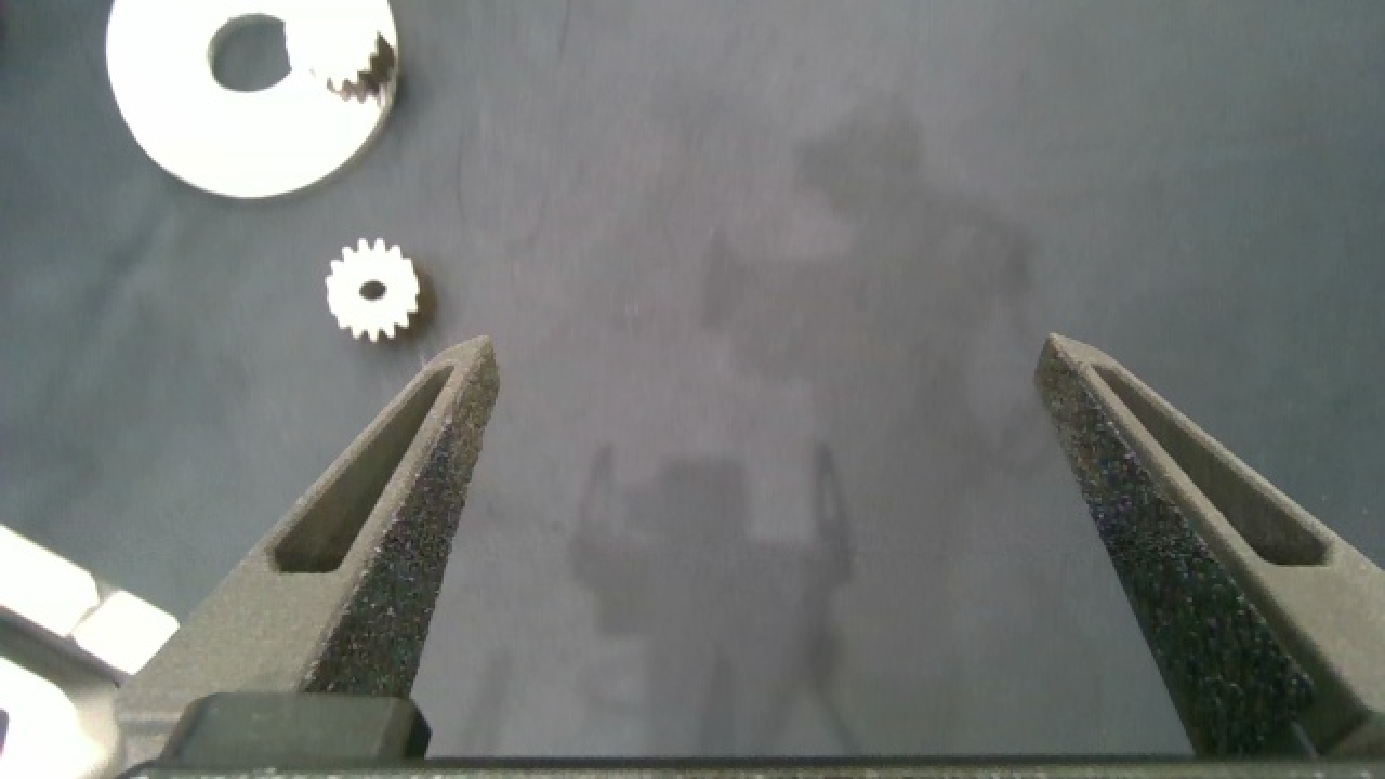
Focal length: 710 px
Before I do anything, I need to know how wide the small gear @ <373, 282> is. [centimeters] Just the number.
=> 4.1
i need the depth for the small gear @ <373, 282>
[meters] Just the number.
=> 0.324
